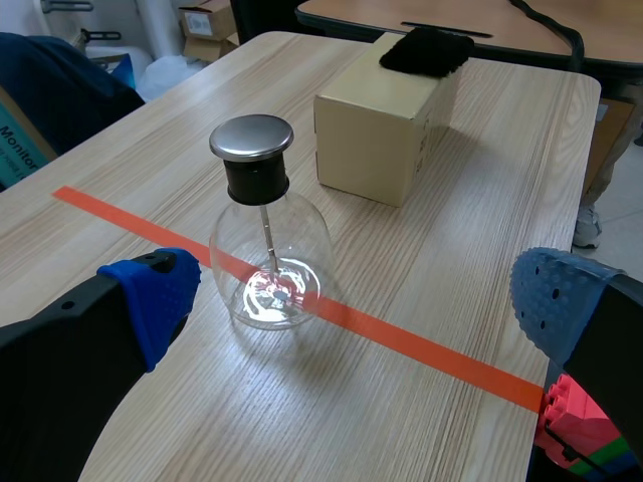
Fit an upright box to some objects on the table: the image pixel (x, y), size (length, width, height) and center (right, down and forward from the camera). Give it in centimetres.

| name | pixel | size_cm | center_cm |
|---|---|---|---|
| clear glass bottle | [271, 252] | [8.2, 6.0, 15.3] | [-3.7, 0.1, 27.8] |

